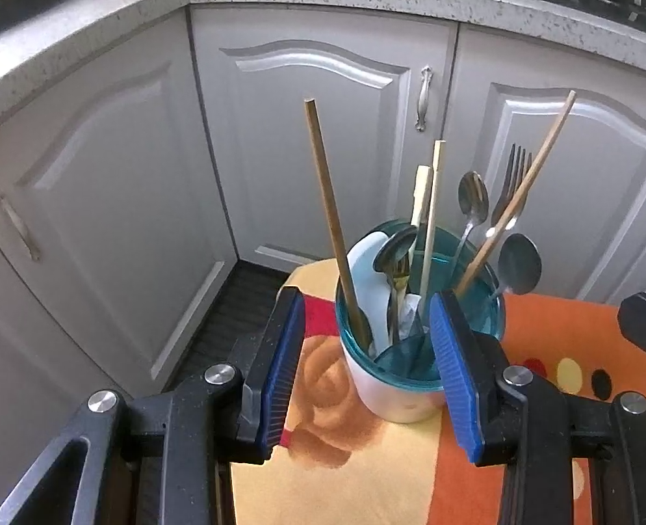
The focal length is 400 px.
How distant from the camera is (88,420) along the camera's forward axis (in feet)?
0.223

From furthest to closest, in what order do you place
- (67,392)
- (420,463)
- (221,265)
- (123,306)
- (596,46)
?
(221,265), (123,306), (67,392), (596,46), (420,463)

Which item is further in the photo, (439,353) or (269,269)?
(269,269)

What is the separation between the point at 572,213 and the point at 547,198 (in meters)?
0.061

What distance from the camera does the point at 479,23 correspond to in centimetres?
41.8

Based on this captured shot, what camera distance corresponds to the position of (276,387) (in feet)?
0.282

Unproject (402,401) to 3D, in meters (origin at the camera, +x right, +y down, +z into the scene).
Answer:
(0.055, 0.103, 0.277)

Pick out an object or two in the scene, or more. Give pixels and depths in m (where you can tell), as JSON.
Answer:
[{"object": "utensil cup", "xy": [404, 386], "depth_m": 0.241}, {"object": "speckled counter", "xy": [47, 41], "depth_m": 0.351}, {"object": "fork", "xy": [511, 177]}]

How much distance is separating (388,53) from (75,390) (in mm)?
727

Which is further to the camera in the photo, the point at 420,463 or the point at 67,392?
the point at 67,392

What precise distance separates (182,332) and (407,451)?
2.170ft

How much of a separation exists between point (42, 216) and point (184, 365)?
550 millimetres

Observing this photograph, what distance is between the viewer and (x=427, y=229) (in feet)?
0.952

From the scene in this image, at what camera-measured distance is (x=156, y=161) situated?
637 mm

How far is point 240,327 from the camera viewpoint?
97.0cm

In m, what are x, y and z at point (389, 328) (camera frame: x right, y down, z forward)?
(0.050, 0.051, 0.302)

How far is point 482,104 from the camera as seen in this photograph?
20.71 inches

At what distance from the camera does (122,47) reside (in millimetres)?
464
